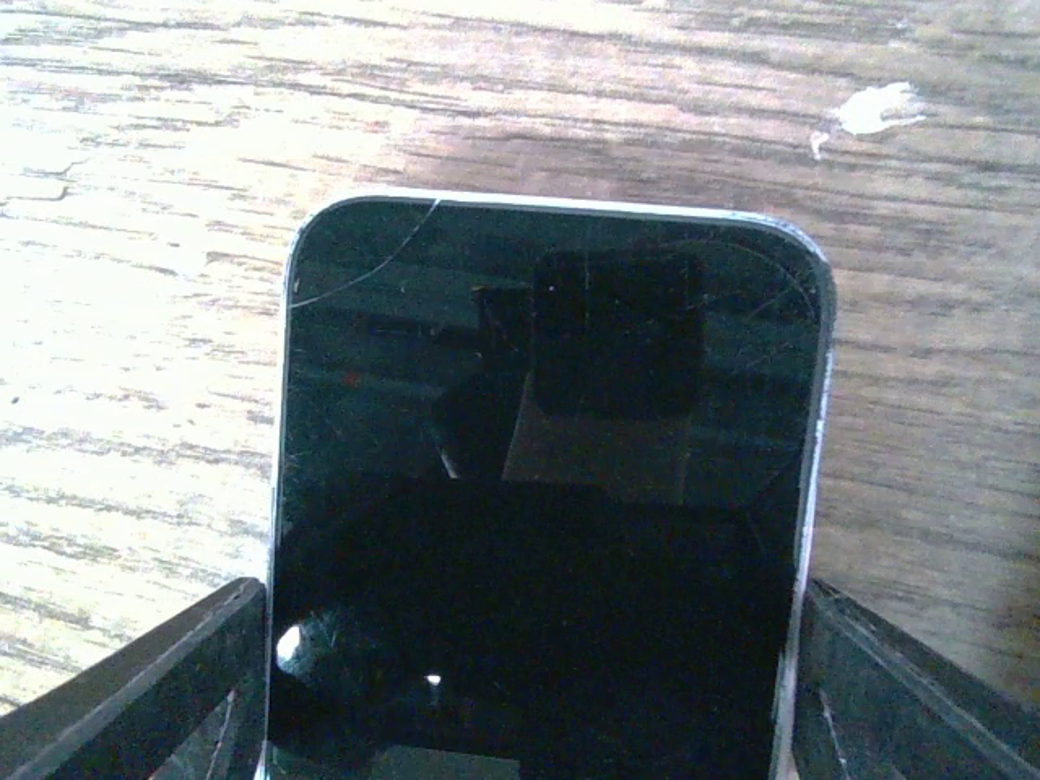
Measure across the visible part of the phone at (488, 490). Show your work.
Actual span: about 7.4 cm
Endpoints: (275, 479), (805, 508)
Span in pixels = sqrt((805 - 275)^2 + (508 - 479)^2) = 531 px
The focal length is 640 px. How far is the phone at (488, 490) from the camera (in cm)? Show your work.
Depth = focal length * actual span / span in pixels = 640 * 7.4 / 531 = 8.9 cm
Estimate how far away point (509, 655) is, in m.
0.088
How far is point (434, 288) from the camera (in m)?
0.088
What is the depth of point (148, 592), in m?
0.119
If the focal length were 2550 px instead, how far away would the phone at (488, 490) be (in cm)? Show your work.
Depth = focal length * actual span / span in pixels = 2550 * 7.4 / 531 = 35.5 cm
